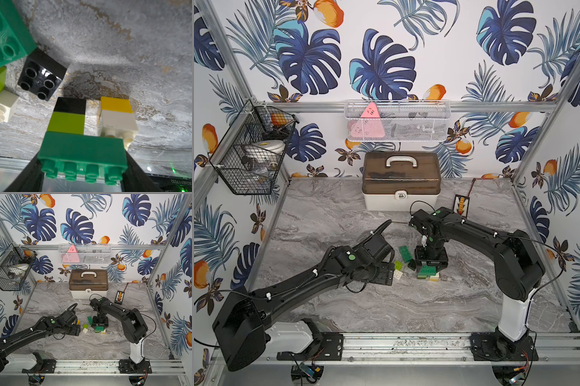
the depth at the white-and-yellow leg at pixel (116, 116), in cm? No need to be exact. 11
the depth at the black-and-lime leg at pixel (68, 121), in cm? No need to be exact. 9
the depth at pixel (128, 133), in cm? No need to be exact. 10
